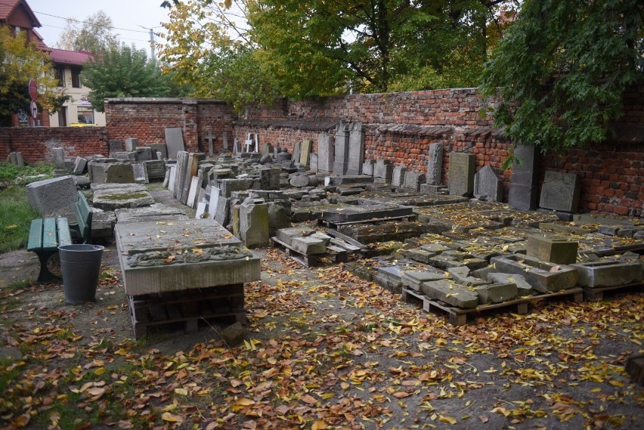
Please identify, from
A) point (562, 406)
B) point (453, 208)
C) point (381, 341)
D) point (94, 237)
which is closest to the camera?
point (562, 406)

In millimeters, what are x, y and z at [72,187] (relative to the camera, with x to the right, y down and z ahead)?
(-5381, -586, 11180)

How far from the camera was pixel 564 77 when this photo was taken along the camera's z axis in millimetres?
9312

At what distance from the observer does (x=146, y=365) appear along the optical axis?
4828mm

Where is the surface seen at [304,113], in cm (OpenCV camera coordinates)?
(-69, -392, 2008)

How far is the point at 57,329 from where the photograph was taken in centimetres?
562

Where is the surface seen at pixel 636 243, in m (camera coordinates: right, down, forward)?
(4.39, 0.40, 7.24)

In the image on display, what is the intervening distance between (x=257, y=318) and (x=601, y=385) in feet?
11.4

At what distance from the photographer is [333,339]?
534 centimetres

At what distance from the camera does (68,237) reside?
7.73 metres

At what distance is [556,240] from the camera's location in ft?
20.5

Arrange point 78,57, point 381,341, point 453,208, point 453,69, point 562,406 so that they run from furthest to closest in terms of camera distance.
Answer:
point 78,57 > point 453,69 > point 453,208 > point 381,341 > point 562,406

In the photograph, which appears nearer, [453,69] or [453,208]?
[453,208]

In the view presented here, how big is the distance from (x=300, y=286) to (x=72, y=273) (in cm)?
288

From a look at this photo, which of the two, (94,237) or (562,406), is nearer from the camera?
(562,406)

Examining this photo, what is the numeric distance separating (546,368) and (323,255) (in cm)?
436

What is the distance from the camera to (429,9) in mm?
18016

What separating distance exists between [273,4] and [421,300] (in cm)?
1490

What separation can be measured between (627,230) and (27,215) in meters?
11.2

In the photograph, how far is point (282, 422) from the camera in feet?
13.0

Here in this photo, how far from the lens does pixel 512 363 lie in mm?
4672

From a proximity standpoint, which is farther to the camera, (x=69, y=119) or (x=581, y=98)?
(x=69, y=119)

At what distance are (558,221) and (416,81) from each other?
7630 millimetres
